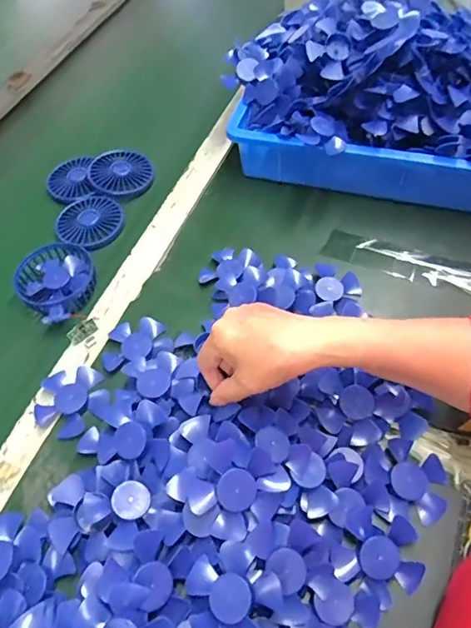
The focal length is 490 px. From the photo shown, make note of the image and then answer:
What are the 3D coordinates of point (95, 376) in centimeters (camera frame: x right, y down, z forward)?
(-14.2, 6.3, 49.4)

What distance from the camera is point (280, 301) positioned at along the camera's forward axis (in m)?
0.53

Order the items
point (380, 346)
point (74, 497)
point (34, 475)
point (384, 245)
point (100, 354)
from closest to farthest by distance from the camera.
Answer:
point (380, 346)
point (74, 497)
point (34, 475)
point (100, 354)
point (384, 245)

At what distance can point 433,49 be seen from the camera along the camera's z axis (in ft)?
1.74

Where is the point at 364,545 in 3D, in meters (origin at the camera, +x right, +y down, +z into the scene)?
(0.103, 0.184, 0.388)

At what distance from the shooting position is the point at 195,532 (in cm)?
38.4

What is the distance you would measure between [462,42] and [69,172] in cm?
50.2

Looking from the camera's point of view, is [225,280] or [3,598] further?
[225,280]

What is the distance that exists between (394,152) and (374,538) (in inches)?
15.69

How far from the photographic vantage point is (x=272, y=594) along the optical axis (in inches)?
14.09

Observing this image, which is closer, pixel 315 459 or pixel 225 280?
pixel 315 459

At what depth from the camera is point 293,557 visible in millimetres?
372

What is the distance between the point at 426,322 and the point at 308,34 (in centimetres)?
40.7

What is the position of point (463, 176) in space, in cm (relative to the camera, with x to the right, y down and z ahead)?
(25.0, -15.1, 53.8)

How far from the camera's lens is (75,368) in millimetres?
500

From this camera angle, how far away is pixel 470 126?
522 millimetres

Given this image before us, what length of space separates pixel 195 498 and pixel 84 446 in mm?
129

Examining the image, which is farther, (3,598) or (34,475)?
(34,475)

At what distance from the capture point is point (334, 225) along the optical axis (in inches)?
23.78

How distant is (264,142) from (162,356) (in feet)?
0.98

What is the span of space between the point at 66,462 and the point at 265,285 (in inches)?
10.54

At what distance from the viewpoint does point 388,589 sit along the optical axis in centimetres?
38.0

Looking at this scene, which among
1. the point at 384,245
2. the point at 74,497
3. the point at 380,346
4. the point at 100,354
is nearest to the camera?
the point at 380,346
